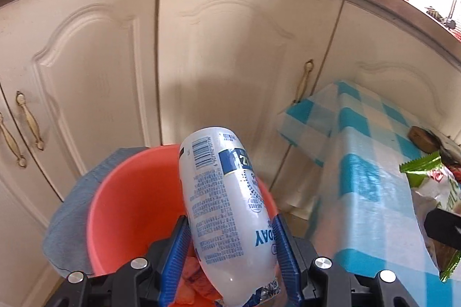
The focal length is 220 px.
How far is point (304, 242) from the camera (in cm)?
9.1
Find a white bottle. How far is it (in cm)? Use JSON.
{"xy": [231, 231], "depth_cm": 9.5}
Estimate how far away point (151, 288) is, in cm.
6.8
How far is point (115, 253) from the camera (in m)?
0.24
